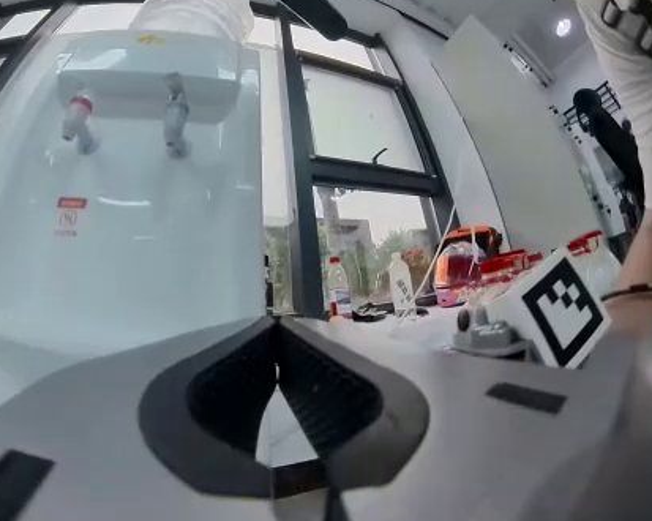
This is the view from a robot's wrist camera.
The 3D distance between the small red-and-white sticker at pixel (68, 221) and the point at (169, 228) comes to 10.8cm.
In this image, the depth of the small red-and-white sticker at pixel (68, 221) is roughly 14.7cm.
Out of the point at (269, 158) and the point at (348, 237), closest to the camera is the point at (269, 158).
